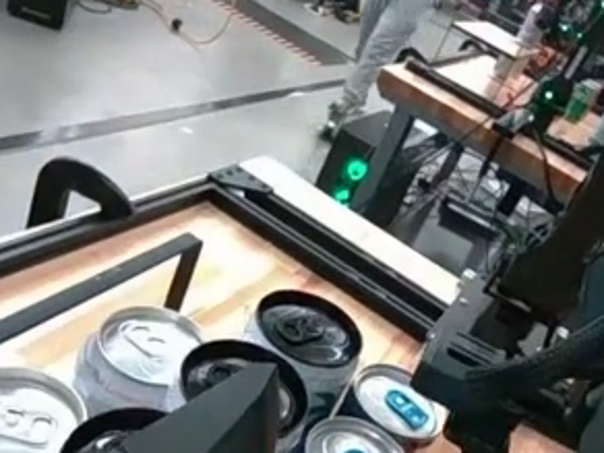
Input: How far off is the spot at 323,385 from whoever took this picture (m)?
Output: 0.299
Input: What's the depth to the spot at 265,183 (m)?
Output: 0.877
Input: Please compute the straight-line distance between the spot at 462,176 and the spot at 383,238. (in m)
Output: 2.245
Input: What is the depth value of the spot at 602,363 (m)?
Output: 0.251
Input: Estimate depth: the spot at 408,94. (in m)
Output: 1.796
